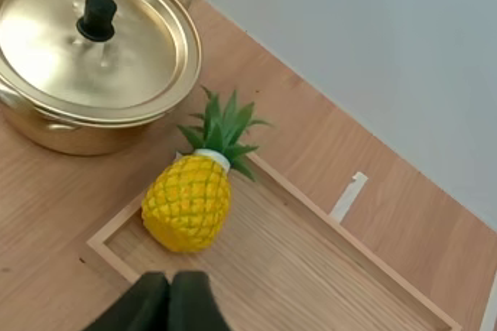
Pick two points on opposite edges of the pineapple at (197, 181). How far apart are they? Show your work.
Actual size ≈ 11.9 cm
Endpoints: (159, 242), (247, 104)
Apparent size = sqrt((247 - 159)^2 + (242 - 104)^2) = 164 px
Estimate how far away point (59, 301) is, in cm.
36.8
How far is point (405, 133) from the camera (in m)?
0.562
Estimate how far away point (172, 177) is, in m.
0.382
